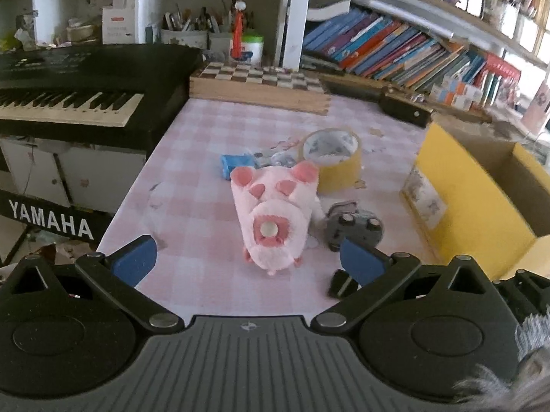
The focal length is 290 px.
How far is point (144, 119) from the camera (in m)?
0.447
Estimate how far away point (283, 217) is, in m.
0.234
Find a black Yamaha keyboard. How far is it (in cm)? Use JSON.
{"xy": [120, 96], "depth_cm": 50.5}
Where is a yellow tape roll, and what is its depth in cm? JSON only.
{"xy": [334, 149], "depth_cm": 37.6}
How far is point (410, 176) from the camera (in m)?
0.359
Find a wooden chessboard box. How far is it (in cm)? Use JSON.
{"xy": [273, 87], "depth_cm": 53.9}
